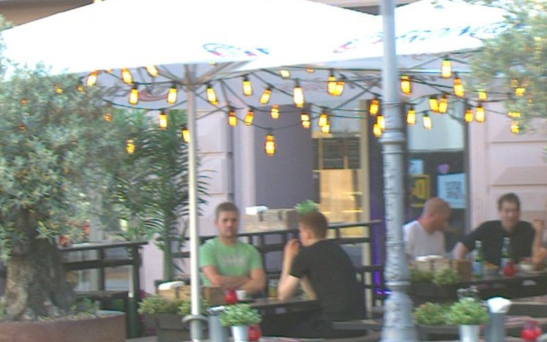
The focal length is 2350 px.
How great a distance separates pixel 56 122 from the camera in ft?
43.1

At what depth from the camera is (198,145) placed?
60.5 feet

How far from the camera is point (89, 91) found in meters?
13.3

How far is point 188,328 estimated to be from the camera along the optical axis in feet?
52.2

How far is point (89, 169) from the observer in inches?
515

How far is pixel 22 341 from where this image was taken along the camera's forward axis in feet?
43.7

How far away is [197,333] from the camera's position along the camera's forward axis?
52.0 ft

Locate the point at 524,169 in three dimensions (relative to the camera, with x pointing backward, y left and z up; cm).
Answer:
(-2106, -223, 1)

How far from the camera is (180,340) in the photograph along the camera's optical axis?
16.0 metres

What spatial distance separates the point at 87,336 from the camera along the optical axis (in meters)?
13.3

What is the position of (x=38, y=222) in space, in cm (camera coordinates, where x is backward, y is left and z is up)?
(-1327, 133, -29)
